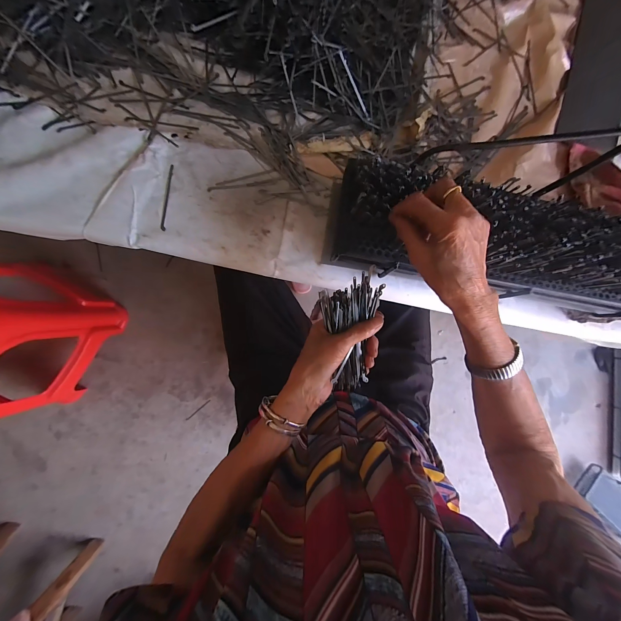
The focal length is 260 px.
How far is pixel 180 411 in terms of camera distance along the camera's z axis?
982mm

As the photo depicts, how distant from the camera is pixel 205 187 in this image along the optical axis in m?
0.43

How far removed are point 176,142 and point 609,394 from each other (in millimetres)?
1884

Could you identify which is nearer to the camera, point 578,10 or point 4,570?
point 578,10

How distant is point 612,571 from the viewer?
192 millimetres

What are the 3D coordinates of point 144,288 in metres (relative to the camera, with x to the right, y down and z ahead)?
(-0.582, -0.077, 0.916)

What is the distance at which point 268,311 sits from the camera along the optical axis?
1.660 ft

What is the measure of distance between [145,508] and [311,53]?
139.3 centimetres

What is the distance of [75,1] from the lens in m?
0.38

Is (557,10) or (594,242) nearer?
(594,242)

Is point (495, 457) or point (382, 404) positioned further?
point (382, 404)

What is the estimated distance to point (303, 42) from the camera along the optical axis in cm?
40.6

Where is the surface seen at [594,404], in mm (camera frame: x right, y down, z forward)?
(1315, 433, 1209)

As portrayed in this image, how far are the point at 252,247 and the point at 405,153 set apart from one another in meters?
0.31

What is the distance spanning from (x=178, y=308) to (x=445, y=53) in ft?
3.26

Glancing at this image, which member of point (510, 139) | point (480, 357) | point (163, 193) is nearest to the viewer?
point (480, 357)

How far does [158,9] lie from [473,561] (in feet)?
2.52

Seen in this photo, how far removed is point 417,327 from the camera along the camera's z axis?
575 millimetres

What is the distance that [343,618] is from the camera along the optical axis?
16.2cm

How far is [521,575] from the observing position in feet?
0.66

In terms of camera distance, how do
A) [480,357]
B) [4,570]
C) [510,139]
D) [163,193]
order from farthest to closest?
[4,570], [510,139], [163,193], [480,357]

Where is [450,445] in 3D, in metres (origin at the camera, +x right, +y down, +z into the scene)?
(0.588, 0.568, 1.099)

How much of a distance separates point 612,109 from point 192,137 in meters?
0.85
